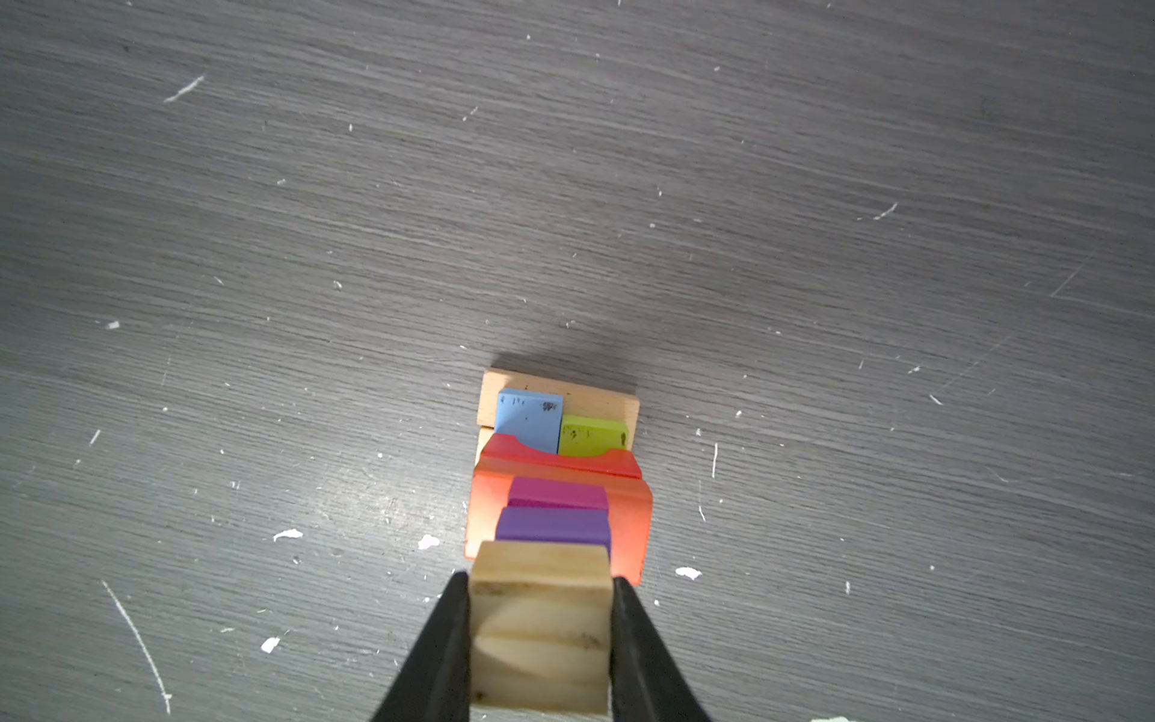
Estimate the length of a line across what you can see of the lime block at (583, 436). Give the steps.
Physical size ≈ 2.9 cm
Endpoints: (559, 434), (627, 441)
Apparent size = sqrt((627 - 559)^2 + (441 - 434)^2) = 68 px
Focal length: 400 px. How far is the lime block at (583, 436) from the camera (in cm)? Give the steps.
Distance = focal length * physical size / apparent size = 400 * 2.9 / 68 = 17.1 cm
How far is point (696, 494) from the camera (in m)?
0.21
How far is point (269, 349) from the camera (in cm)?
20.6
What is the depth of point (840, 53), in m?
0.19
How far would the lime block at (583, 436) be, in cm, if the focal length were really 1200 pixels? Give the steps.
Distance = focal length * physical size / apparent size = 1200 * 2.9 / 68 = 51.2 cm
